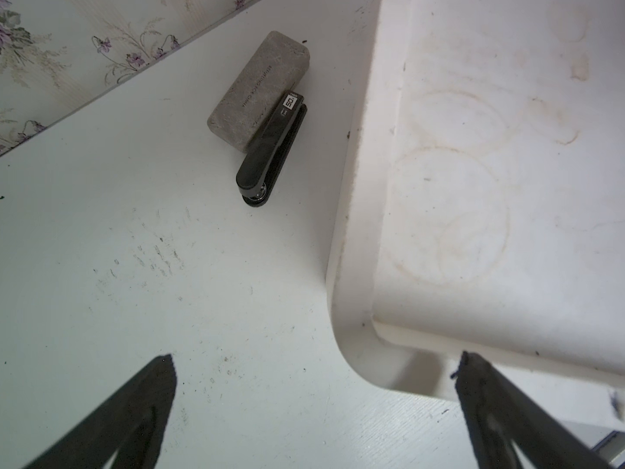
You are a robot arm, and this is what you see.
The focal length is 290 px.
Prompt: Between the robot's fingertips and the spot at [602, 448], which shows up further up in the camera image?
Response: the robot's fingertips

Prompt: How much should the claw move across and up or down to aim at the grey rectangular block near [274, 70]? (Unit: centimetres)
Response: left 5.8, up 6.2

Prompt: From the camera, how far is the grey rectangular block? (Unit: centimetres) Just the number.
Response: 39.6

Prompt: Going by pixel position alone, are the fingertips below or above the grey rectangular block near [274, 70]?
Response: below

